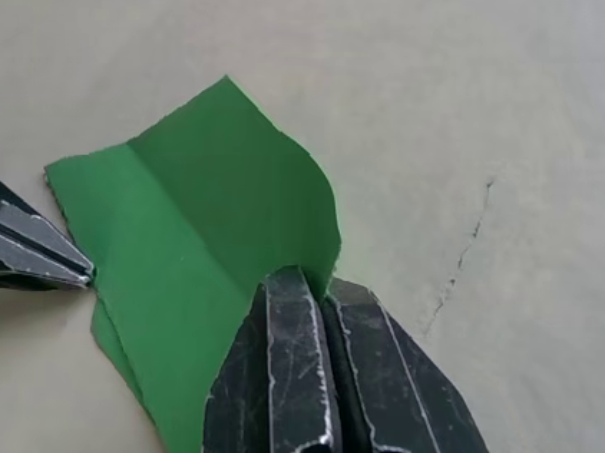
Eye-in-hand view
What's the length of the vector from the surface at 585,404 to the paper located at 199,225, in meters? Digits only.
0.095

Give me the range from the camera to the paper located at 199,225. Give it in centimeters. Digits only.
14.6

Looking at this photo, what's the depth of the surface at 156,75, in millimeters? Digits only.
187

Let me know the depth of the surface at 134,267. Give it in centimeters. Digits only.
15.4

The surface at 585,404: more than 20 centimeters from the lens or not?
No.

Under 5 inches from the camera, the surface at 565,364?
Yes.

